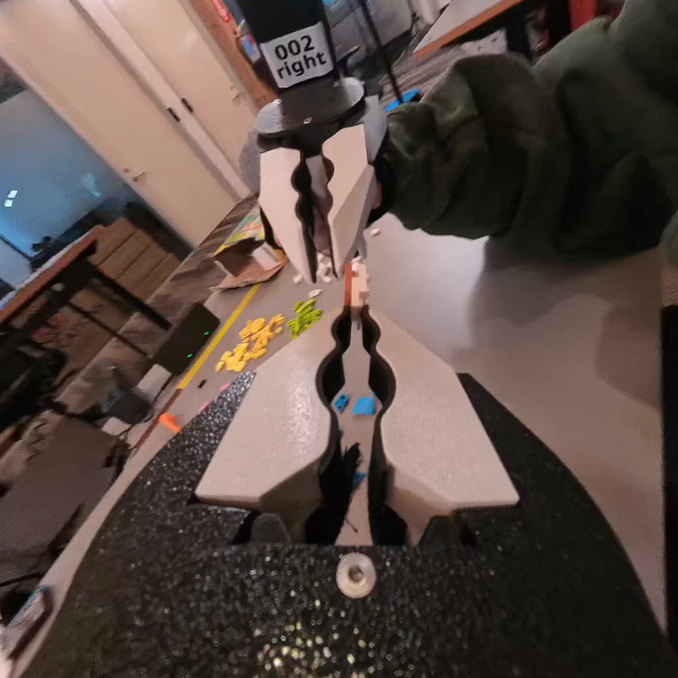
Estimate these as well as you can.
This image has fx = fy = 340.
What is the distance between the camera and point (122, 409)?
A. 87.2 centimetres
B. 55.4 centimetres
B. 55.4 centimetres
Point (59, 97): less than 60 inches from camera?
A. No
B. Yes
A. No
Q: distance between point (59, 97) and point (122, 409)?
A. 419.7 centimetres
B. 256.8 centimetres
A. 419.7 centimetres
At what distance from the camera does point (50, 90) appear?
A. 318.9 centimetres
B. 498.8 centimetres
A. 318.9 centimetres
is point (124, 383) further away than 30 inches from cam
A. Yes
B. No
B. No
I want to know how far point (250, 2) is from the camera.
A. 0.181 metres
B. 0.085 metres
A. 0.181 metres
